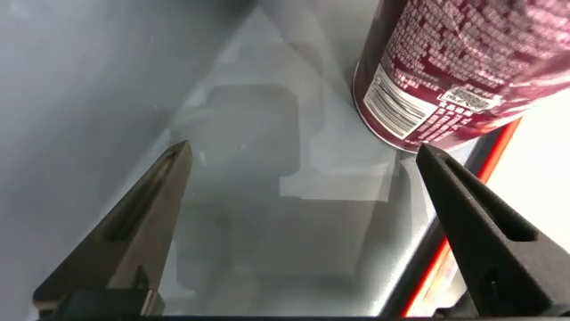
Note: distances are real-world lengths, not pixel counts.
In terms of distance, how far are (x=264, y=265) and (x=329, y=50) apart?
111 millimetres

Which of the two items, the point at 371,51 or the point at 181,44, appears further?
the point at 181,44

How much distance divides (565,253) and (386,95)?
0.070 metres

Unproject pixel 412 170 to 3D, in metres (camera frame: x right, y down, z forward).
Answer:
(0.060, 0.002, 0.135)

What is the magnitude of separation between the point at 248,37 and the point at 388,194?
109mm

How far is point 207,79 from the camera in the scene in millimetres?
155

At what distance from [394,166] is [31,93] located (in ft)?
0.661

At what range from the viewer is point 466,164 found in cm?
13.8

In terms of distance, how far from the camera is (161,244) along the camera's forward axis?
94 mm

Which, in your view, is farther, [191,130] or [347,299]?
[191,130]

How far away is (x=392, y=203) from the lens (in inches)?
5.22

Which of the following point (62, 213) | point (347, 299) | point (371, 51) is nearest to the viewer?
point (371, 51)

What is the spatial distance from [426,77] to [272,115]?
0.078 m

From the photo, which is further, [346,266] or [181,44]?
[181,44]

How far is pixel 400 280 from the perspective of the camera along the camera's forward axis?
0.129 m

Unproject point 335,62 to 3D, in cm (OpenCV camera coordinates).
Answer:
(2.7, -5.3, 14.9)

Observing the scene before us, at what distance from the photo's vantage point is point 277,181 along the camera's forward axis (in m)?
0.140

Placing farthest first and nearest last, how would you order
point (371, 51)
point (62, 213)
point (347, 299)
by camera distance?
1. point (62, 213)
2. point (347, 299)
3. point (371, 51)

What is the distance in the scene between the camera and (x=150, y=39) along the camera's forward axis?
164mm

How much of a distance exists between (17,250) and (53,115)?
72mm

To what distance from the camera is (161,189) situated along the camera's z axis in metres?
0.095

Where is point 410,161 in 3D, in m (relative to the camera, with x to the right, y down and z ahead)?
(0.060, -0.002, 0.136)

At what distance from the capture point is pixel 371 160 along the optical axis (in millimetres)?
137
